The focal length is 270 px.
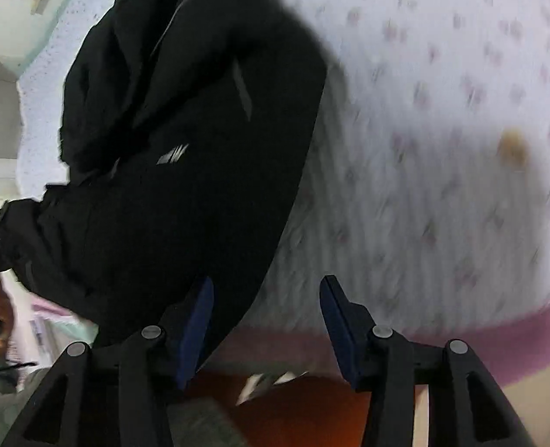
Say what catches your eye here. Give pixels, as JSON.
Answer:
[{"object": "jacket", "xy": [180, 140]}]

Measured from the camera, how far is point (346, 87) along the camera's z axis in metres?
0.160

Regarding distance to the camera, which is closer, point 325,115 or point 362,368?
point 362,368

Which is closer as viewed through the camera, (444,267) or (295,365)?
(444,267)

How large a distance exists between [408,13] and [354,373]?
0.699 ft

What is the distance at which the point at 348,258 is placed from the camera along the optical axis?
16.9 cm

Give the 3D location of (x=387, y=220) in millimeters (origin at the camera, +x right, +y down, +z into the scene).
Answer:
(70, -2, 155)

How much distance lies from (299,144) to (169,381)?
0.489ft

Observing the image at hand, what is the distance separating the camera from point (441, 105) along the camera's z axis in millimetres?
130

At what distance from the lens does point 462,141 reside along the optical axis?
0.414 feet

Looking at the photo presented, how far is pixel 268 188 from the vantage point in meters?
0.168

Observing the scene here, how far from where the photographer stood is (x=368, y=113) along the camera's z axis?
155 millimetres

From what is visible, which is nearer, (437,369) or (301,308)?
(437,369)

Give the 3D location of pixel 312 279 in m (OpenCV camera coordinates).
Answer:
(0.027, 0.039, 0.184)

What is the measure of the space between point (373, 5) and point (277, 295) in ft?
0.772

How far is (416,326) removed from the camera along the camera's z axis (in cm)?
14.7

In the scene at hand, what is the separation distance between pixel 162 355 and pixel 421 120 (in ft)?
0.580

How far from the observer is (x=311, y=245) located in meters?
0.183
